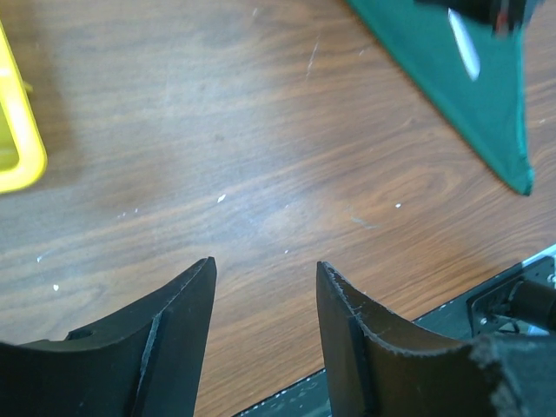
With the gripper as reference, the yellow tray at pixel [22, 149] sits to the left.
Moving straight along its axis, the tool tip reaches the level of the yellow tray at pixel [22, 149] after 7.7 centimetres.
